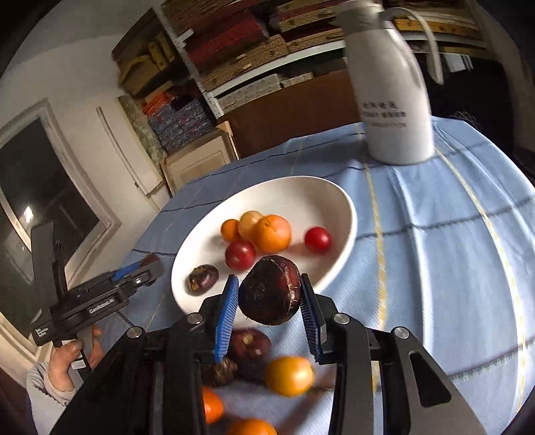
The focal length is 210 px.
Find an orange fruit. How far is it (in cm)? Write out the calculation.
Position in the image: (272, 230)
Edges: (254, 234), (291, 234)
Size in pixels = 291 - 254 = 37 px
True size ≈ 4.3 cm
Depth = focal length × true size / size in pixels = 210 × 4.3 / 37 = 24.4 cm
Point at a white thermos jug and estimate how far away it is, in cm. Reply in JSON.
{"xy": [387, 79], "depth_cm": 20.7}
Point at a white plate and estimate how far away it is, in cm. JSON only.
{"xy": [307, 201], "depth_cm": 30.3}
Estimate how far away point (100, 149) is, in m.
0.97
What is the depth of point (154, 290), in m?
0.32
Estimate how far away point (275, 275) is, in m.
0.11
